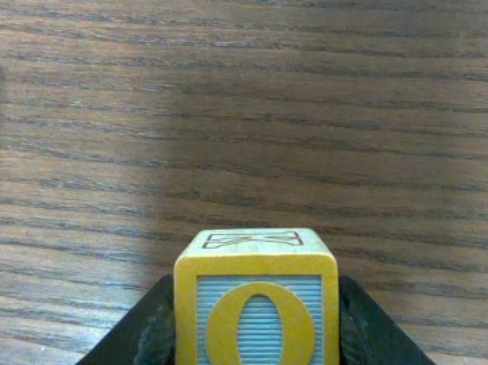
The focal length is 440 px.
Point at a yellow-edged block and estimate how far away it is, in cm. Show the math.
Position in the image: (254, 273)
Edge pixels: (176, 308), (337, 308)
Apparent size = 337 − 176 = 161 px
Physical size ≈ 2.8 cm
Distance from the camera = focal length × physical size / apparent size = 440 × 2.8 / 161 = 7.7 cm
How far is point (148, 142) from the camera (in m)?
0.11
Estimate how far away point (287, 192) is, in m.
0.11
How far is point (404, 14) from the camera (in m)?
0.11
